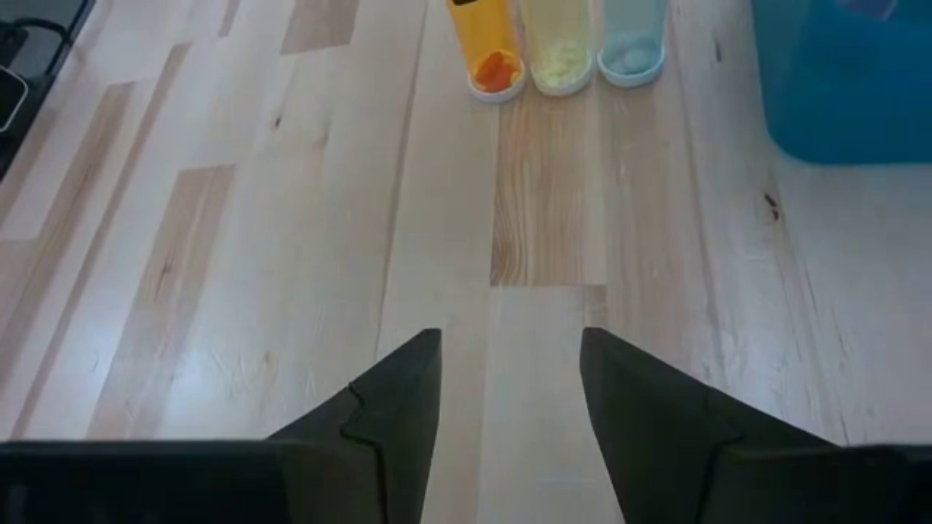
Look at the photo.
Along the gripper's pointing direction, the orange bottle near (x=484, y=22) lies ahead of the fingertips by 4.4 in.
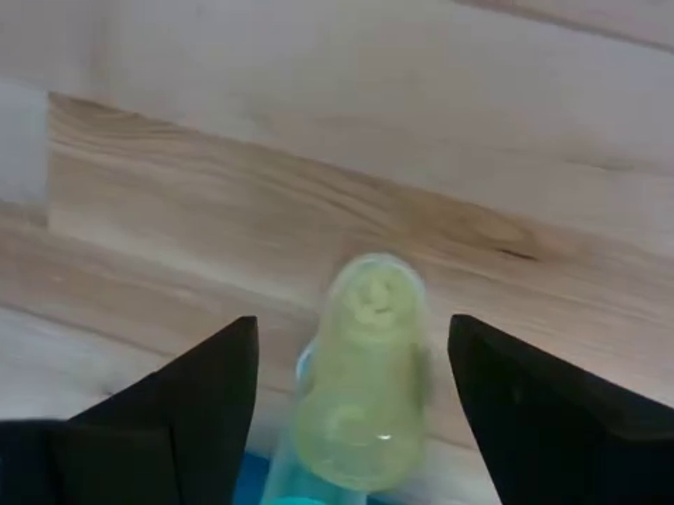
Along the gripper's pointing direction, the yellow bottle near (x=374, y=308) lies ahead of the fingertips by 0.8 in.
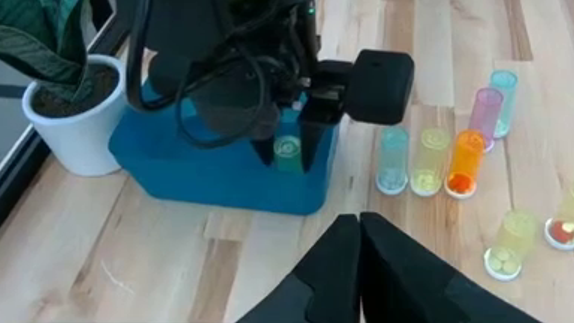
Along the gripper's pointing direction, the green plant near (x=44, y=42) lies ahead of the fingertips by 11.5 in.
